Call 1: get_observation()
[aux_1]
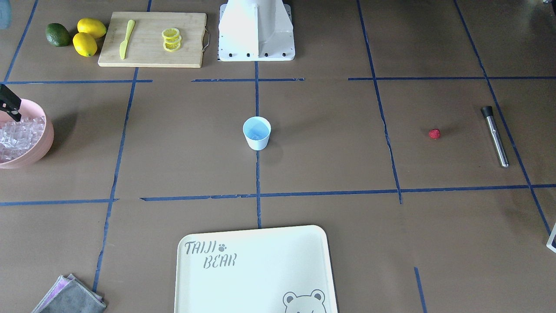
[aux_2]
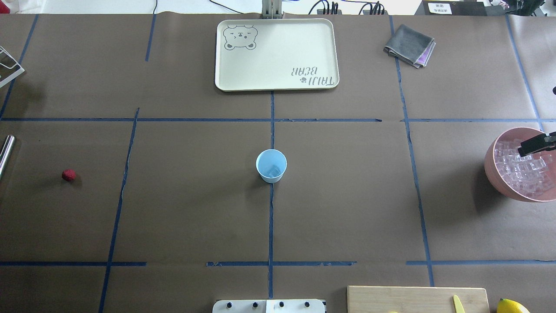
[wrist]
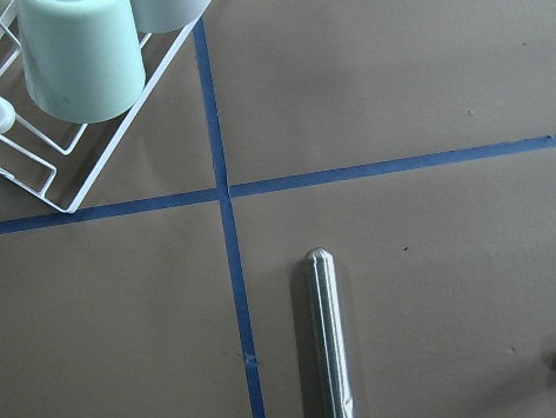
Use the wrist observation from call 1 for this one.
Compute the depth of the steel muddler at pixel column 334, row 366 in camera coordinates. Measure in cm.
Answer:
40.7 centimetres.
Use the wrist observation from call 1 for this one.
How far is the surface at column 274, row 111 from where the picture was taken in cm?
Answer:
44.2 centimetres.
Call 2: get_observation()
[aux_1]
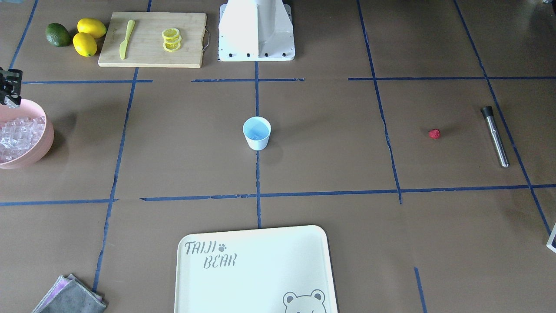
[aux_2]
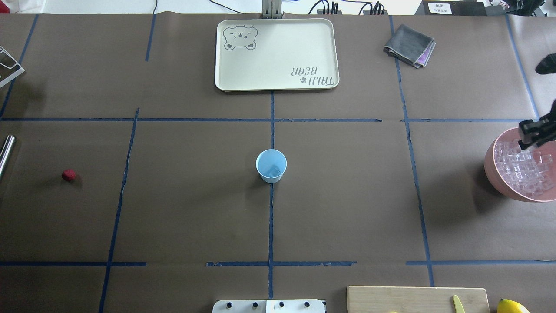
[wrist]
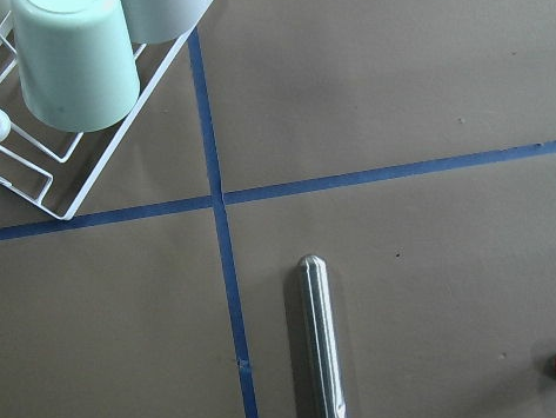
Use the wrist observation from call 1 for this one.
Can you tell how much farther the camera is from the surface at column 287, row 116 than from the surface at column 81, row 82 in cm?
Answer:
12.8 centimetres.
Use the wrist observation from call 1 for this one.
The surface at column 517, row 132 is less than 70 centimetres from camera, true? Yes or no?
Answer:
Yes.
